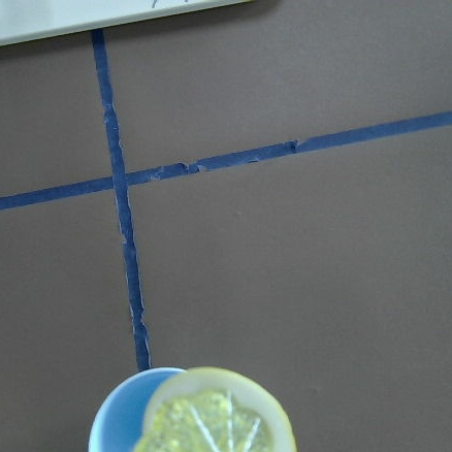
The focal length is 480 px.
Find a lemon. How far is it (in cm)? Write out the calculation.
Location: (218, 436)
Edge pixels: (143, 431), (291, 431)
Apparent span = 291 − 143 = 148 px
Actual span ≈ 4.5 cm
Distance = focal length × actual span ÷ apparent span = 480 × 4.5 ÷ 148 = 14.6 cm
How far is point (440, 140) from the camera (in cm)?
33.0
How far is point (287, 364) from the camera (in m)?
0.310
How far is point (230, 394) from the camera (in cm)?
15.1
